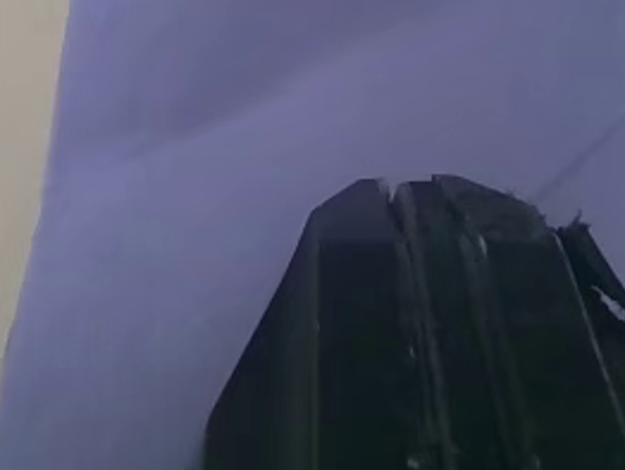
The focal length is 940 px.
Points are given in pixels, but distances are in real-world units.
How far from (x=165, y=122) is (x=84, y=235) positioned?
0.54 inches

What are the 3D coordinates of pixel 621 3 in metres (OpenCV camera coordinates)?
(0.035, -0.026, 0.104)

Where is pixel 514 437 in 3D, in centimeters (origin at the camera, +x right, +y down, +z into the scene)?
(1.3, 1.3, 6.1)

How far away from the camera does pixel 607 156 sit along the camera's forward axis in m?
0.099

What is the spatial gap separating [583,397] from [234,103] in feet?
0.159

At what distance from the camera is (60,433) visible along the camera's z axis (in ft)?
0.279

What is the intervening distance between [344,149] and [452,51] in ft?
0.057

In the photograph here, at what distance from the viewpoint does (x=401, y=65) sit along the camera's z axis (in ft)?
0.331

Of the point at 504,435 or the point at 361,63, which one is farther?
the point at 361,63

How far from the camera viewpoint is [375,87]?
0.327 ft

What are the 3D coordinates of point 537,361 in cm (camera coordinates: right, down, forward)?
(1.5, 0.8, 6.5)

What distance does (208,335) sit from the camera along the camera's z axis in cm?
8.5

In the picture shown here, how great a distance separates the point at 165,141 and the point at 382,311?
0.036 m

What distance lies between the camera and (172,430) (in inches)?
3.25

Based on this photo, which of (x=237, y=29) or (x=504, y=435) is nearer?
(x=504, y=435)

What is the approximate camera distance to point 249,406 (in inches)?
2.70

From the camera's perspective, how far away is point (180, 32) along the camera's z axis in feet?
0.312

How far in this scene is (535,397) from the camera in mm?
63

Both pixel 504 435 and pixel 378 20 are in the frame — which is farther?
pixel 378 20
